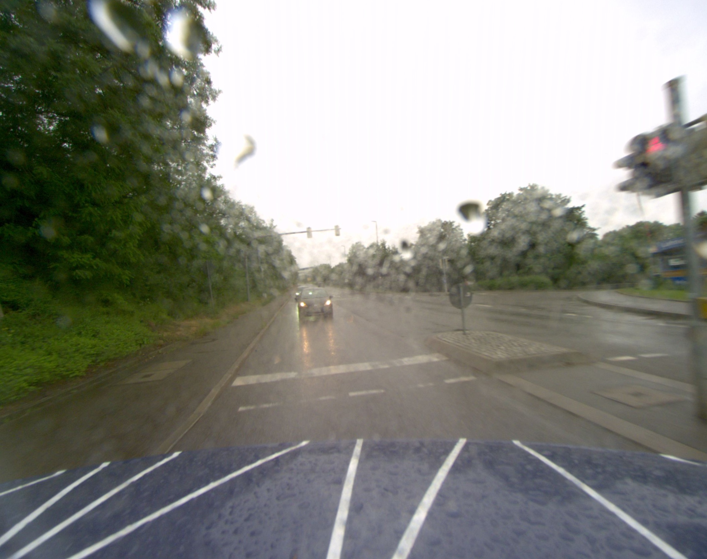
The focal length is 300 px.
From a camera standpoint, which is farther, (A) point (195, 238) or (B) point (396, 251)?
(B) point (396, 251)

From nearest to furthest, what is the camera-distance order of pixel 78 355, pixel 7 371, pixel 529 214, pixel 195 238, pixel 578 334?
pixel 7 371, pixel 78 355, pixel 578 334, pixel 195 238, pixel 529 214

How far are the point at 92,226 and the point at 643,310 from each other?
17981 mm

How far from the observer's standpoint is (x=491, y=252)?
130 feet

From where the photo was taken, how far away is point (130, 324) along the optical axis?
886 centimetres

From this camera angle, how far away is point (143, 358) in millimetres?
7686

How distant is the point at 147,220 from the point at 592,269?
1992 inches

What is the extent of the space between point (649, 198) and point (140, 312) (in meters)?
12.4

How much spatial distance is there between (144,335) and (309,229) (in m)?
19.1

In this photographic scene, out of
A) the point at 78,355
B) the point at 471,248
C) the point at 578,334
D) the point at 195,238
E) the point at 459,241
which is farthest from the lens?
the point at 459,241

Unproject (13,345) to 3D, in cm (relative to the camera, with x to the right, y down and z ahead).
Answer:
(-634, 124, 584)

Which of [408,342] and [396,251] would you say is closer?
[408,342]

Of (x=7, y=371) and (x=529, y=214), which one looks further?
(x=529, y=214)

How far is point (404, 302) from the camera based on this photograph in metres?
21.9

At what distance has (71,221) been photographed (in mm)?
9913

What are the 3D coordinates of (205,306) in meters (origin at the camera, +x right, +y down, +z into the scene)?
(-7.59, 1.38, 15.91)

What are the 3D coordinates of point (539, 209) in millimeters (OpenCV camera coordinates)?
(23360, -8695, 37624)

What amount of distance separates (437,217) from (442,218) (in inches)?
60.0

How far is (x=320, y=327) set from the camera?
39.9 ft

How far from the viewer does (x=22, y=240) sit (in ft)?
26.1

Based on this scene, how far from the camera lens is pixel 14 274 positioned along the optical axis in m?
8.49

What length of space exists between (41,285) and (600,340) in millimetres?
15246

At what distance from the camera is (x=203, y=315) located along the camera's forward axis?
14.6 m
